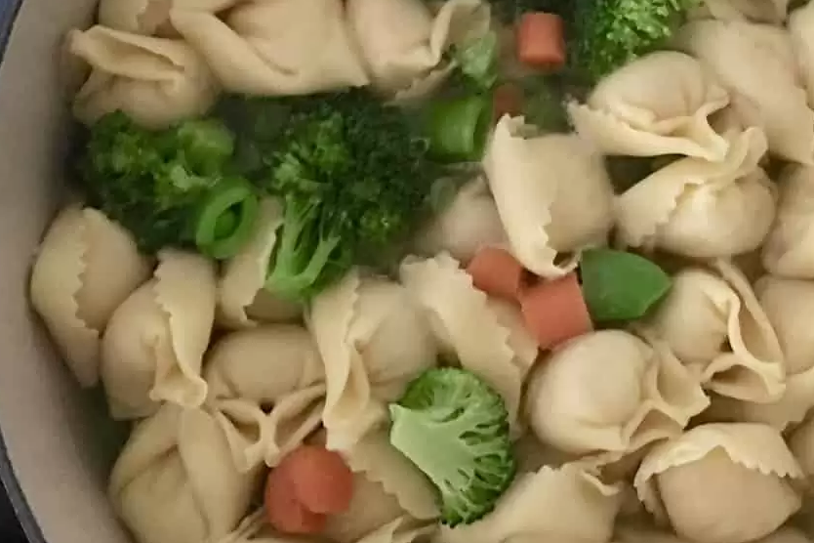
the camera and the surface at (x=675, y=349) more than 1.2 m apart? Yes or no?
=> no
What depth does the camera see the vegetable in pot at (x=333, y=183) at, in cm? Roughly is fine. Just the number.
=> 52
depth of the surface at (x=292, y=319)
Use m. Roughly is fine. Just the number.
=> 0.54
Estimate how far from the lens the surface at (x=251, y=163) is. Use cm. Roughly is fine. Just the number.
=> 54
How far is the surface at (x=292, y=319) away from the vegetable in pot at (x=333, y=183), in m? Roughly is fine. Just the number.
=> 0.04
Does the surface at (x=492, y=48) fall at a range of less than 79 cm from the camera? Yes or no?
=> yes
